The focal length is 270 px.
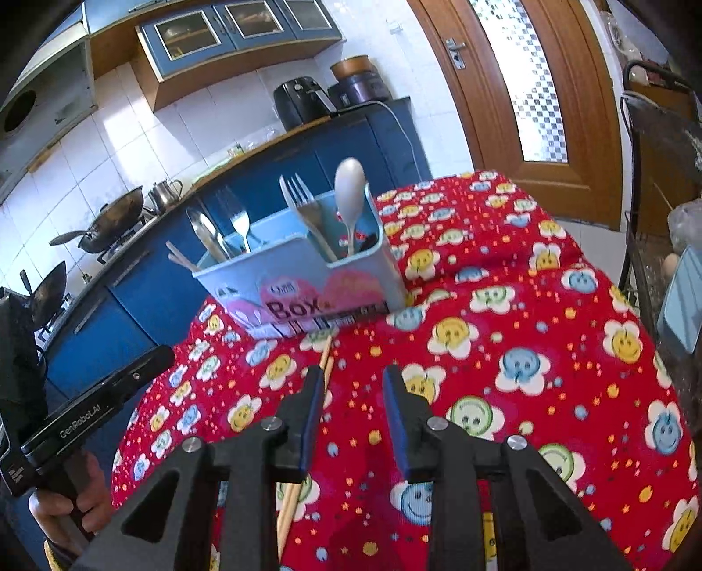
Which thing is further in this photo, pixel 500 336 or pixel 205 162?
pixel 205 162

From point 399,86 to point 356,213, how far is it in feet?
4.96

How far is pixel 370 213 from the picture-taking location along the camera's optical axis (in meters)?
0.23

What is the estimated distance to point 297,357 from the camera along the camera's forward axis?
0.819 feet

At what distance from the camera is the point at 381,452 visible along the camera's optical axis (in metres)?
0.15

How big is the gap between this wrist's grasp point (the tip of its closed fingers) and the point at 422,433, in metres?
0.06

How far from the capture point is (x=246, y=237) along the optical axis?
26.8 cm

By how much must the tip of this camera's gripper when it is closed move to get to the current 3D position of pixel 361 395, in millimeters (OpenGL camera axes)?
(6, -30, -61)

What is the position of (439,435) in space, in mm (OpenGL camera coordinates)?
(26, -39, -71)

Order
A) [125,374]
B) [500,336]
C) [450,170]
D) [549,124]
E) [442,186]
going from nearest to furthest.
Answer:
[125,374] < [500,336] < [442,186] < [549,124] < [450,170]

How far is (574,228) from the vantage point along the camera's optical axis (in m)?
1.00

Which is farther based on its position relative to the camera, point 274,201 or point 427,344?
point 274,201

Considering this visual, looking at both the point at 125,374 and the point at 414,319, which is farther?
the point at 414,319

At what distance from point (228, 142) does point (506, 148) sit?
1439mm

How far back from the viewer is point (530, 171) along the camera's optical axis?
105.0 centimetres

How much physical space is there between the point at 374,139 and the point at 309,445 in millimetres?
1332

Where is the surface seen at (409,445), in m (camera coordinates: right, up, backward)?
(0.017, -0.042, -0.073)

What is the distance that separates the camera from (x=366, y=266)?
0.21 meters

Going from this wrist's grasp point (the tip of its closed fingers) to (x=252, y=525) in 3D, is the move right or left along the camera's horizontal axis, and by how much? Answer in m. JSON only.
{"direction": "left", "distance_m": 0.022}

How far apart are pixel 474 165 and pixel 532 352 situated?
1483mm

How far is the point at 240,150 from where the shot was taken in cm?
108.8

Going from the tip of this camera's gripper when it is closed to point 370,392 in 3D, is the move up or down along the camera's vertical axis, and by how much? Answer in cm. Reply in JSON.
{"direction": "down", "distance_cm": 2.7}

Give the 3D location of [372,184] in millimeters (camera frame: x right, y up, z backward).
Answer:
(95, 559, -1162)

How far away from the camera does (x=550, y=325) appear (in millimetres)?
159

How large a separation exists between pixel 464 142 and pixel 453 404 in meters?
1.52

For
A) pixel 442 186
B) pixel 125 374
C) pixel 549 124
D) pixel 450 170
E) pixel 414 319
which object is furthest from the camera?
pixel 450 170
